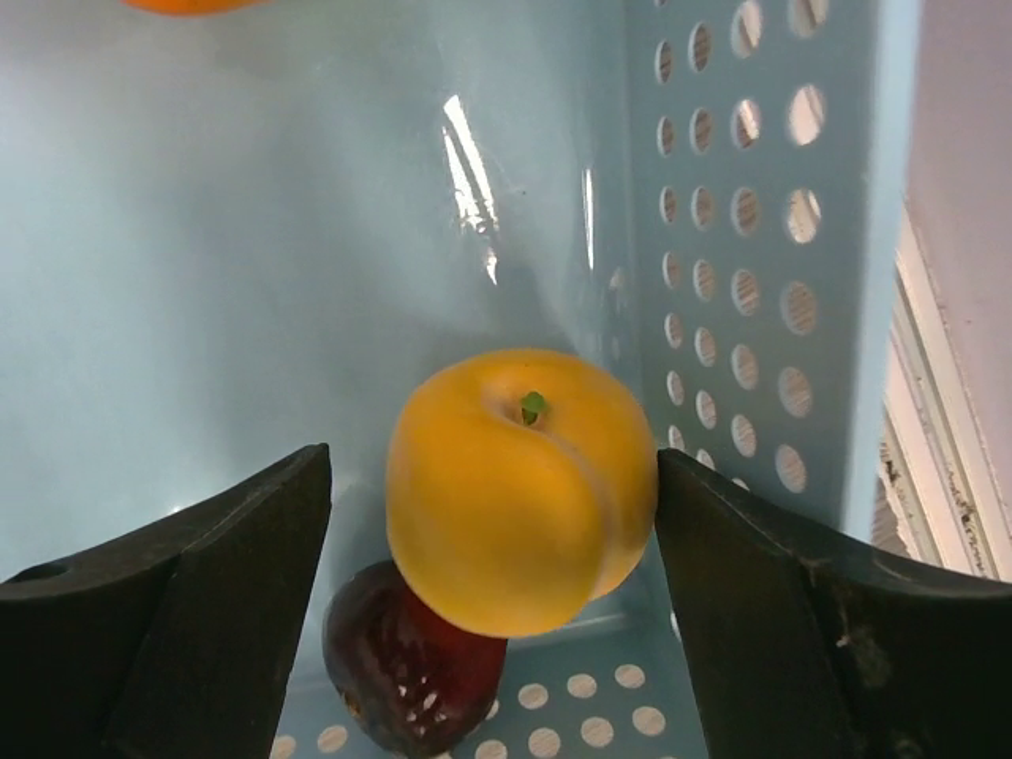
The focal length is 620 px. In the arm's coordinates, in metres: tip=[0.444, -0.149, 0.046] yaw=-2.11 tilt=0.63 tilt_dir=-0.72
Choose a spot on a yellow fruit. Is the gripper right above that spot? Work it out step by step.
Yellow fruit: pixel (517, 521)
Spot straight below the gripper: (488, 461)
Gap right in the image ≈ 0.001 m
Gap up in the image ≈ 0.002 m
Image right, in the arm's axes = (cos(yaw), sin(yaw)) = (cos(-2.11), sin(-2.11)) = (-0.513, -0.858)
Image up, in the arm's axes = (-sin(yaw), cos(yaw)) = (0.858, -0.513)
Move = gap right × image right + gap up × image up = 0.001 × (-0.513, -0.858) + 0.002 × (0.858, -0.513) = (0.001, -0.002) m
New position = tip + move = (0.444, -0.149) + (0.001, -0.002) = (0.445, -0.151) m
Length of the move = √(0.001² + (-0.002)²) = 0.002 m
Lined up (within 0.02 m)? 0.002 < 0.02, so yes
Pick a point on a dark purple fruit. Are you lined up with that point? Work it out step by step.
Dark purple fruit: pixel (416, 679)
Spot straight below the gripper: (488, 461)
Gap right in the image ≈ -0.019 m
Gap up in the image ≈ -0.050 m
Image right, in the arm's axes = (cos(yaw), sin(yaw)) = (cos(-2.11), sin(-2.11)) = (-0.513, -0.858)
Image up, in the arm's axes = (-sin(yaw), cos(yaw)) = (0.858, -0.513)
Move = gap right × image right + gap up × image up = -0.019 × (-0.513, -0.858) + (-0.050) × (0.858, -0.513) = (-0.033, 0.042) m
New position = tip + move = (0.444, -0.149) + (-0.033, 0.042) = (0.411, -0.107) m
Length of the move = √((-0.033)² + 0.042²) = 0.053 m
Lined up (within 0.02 m)? 0.053 ≥ 0.02, so no
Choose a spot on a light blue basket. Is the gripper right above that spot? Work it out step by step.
Light blue basket: pixel (282, 206)
Spot straight below the gripper: (488, 461)
Gap right in the image ≈ -0.047 m
Gap up in the image ≈ 0.059 m
Image right, in the arm's axes = (cos(yaw), sin(yaw)) = (cos(-2.11), sin(-2.11)) = (-0.513, -0.858)
Image up, in the arm's axes = (-sin(yaw), cos(yaw)) = (0.858, -0.513)
Move = gap right × image right + gap up × image up = -0.047 × (-0.513, -0.858) + 0.059 × (0.858, -0.513) = (0.075, 0.010) m
New position = tip + move = (0.444, -0.149) + (0.075, 0.010) = (0.519, -0.139) m
Length of the move = √(0.075² + 0.010²) = 0.076 m
Lined up (within 0.02 m)? 0.076 ≥ 0.02, so no
